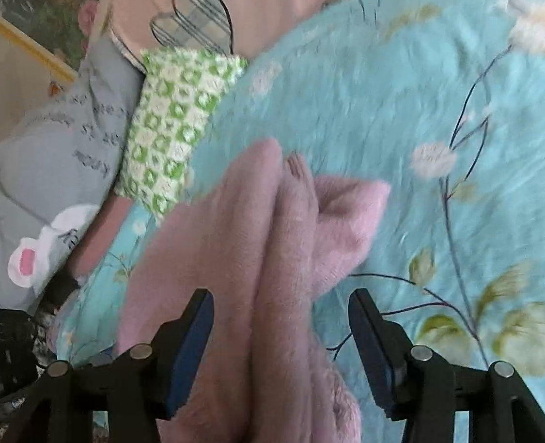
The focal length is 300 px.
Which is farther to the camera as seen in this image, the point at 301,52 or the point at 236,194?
the point at 301,52

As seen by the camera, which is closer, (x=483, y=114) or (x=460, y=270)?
(x=460, y=270)

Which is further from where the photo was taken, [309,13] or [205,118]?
[205,118]

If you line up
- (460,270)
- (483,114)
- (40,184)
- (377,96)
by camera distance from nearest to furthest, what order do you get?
(460,270) → (483,114) → (377,96) → (40,184)

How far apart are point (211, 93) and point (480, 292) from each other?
52.8 centimetres

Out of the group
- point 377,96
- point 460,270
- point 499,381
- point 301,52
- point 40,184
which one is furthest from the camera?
point 40,184

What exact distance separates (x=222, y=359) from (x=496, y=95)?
9.03 inches

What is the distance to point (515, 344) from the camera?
0.291 ft

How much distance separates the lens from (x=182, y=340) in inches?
3.31

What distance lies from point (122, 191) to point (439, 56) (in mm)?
672

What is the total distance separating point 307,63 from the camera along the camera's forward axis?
13.16 inches

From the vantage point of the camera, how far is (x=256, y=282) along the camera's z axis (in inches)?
5.90

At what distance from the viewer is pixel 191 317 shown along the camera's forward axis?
9.6cm

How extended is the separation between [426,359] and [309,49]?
1.258ft

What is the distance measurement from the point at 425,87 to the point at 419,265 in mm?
139

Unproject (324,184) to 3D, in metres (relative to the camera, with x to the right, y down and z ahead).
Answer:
(0.039, -0.028, 0.222)

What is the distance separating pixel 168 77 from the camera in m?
0.523

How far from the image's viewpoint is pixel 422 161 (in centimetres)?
17.4

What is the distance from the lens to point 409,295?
0.143 m

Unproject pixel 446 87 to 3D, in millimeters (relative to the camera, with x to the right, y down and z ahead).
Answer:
(126, -97, 175)

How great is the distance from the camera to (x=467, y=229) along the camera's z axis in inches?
5.26

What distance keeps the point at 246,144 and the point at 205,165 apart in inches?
4.38

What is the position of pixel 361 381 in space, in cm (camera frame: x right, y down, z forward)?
(4.7, 8.5, 13.8)
